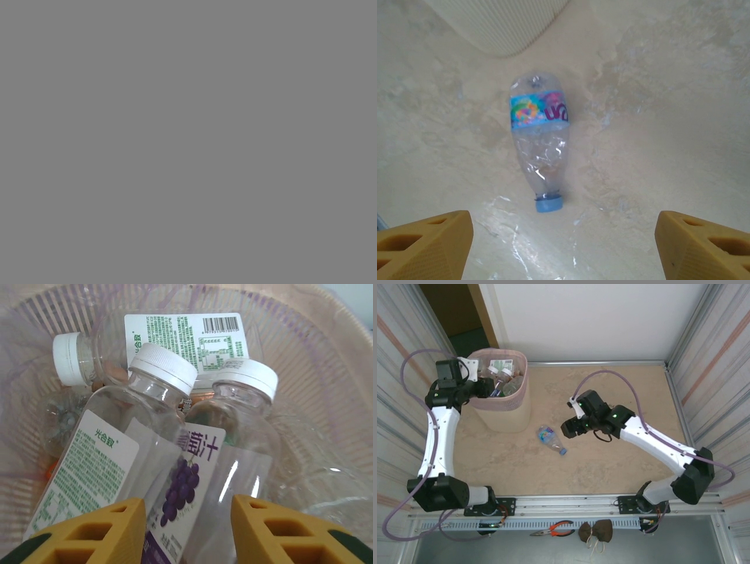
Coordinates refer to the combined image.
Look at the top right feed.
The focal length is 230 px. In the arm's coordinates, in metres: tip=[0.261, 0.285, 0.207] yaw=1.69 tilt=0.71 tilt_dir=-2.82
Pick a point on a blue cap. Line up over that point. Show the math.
Blue cap: pixel (549, 204)
Where the gripper would land: (591, 201)
Offset right in the image ≈ -0.046 m
Offset up in the image ≈ -0.003 m
Image right, in the arm's axes = (cos(yaw), sin(yaw)) = (cos(1.69), sin(1.69)) = (-0.119, 0.993)
Image up, in the arm's axes = (-sin(yaw), cos(yaw)) = (-0.993, -0.119)
Move = offset right · image right + offset up · image up = -0.046 · (-0.119, 0.993) + (-0.003) · (-0.993, -0.119) = (0.008, -0.045) m
Goal = tip + move = (0.261, 0.285) + (0.008, -0.045) = (0.269, 0.240) m
Distance to move = √(0.008² + (-0.045)²) = 0.046 m
Lined up before the move (within 0.02 m)? 0.046 ≥ 0.02, so no
